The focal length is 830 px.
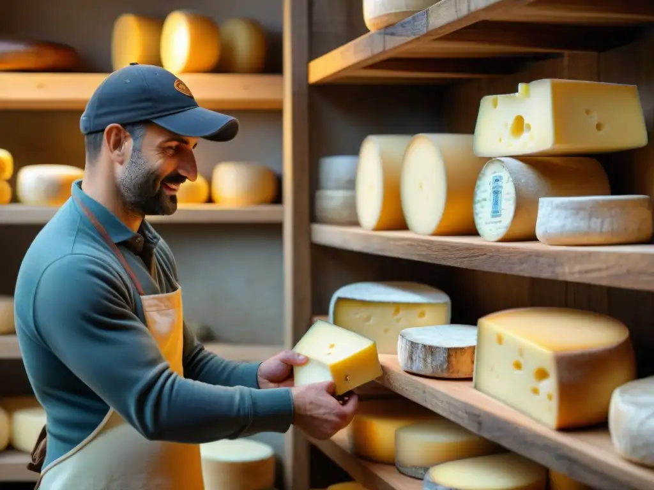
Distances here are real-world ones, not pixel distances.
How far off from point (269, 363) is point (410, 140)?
0.67 meters

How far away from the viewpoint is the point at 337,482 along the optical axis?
2.73 metres

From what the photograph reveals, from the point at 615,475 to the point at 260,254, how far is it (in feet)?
6.75

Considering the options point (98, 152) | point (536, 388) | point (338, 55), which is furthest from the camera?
point (338, 55)

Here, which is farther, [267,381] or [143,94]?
[267,381]

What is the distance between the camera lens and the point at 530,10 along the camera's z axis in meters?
1.52

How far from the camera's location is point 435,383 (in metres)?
1.85

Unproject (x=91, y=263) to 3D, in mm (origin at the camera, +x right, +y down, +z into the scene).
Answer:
(-463, 36, 1636)

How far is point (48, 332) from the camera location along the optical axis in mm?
1630

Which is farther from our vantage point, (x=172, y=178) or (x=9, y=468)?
(x=9, y=468)

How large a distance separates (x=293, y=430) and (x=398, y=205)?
875mm

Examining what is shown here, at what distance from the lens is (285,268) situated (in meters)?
2.83

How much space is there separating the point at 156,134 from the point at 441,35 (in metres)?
0.64

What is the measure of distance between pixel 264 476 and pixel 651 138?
5.70ft

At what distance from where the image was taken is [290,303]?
2670 millimetres

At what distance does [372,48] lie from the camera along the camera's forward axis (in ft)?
6.57

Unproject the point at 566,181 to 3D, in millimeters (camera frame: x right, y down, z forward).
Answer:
(484, -128, 1683)

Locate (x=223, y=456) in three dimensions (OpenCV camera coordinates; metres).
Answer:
(-0.34, 0.71, 2.78)

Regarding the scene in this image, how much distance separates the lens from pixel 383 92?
264 cm

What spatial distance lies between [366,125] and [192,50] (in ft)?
2.09

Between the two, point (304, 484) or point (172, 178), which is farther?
point (304, 484)

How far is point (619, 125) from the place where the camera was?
1605mm

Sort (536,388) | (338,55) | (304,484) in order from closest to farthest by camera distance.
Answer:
(536,388), (338,55), (304,484)
